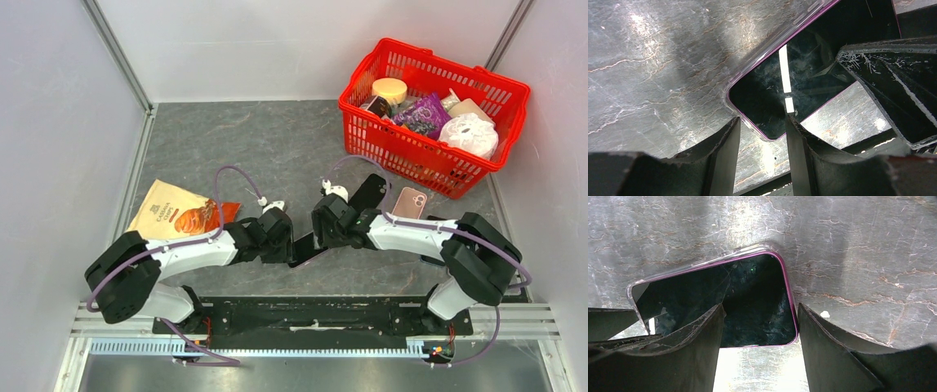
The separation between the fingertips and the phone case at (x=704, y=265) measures 6 centimetres.
